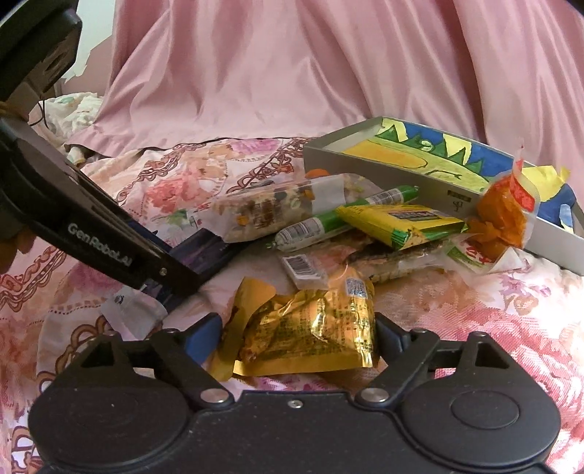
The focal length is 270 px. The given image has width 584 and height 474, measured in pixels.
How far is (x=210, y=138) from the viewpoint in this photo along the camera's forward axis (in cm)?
42.4

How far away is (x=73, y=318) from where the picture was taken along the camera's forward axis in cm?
14.5

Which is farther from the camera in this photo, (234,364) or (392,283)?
(392,283)

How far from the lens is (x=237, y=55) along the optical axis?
1.526 feet

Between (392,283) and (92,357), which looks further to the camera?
(392,283)

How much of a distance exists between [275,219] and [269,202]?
0.037 feet

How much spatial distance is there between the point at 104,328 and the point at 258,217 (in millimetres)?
130

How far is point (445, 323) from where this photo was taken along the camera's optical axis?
14.9 cm

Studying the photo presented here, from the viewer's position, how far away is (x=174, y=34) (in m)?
0.367

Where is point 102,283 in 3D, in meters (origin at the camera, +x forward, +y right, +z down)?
(0.182, -0.159, 0.026)

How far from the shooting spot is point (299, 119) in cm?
47.7

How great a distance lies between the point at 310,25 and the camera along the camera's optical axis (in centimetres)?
40.0

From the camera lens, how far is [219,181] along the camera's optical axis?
1.027 ft

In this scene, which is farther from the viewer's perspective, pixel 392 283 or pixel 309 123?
pixel 309 123

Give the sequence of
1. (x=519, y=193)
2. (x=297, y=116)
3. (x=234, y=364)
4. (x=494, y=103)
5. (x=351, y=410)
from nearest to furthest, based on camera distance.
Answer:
(x=351, y=410) → (x=234, y=364) → (x=519, y=193) → (x=494, y=103) → (x=297, y=116)

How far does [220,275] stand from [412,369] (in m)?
0.143

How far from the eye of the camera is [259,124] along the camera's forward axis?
18.48 inches

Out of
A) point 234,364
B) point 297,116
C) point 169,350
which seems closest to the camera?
point 169,350

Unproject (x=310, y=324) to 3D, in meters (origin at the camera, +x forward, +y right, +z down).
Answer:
(0.091, 0.005, 0.025)

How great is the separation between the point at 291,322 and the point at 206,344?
0.107 feet

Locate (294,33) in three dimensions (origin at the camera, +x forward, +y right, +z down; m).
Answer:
(0.442, -0.003, -0.464)

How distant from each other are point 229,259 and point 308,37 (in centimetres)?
52.2

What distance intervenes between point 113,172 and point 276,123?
0.306 metres
